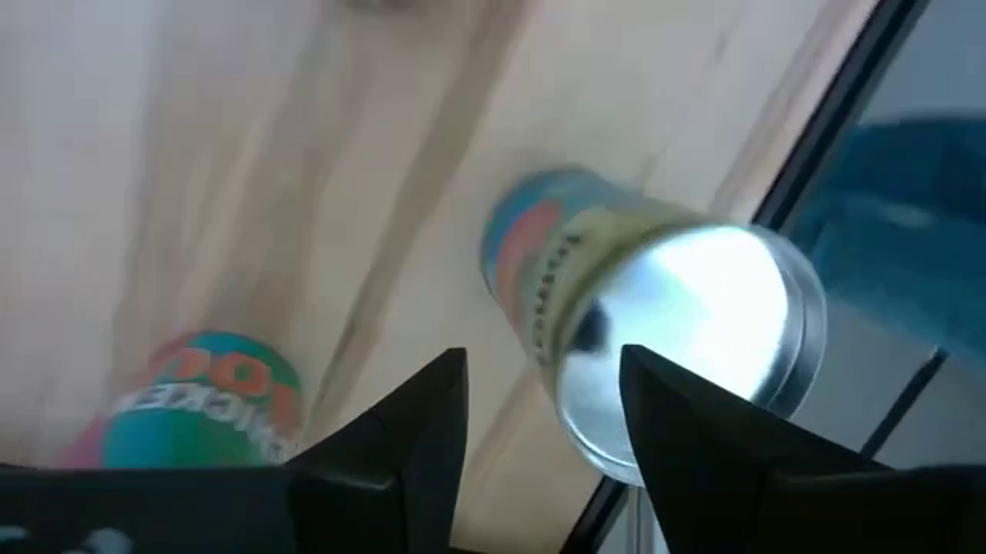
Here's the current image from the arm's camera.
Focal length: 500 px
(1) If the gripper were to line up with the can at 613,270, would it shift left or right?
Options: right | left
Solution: right
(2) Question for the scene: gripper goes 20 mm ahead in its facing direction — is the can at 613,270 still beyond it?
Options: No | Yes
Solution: No
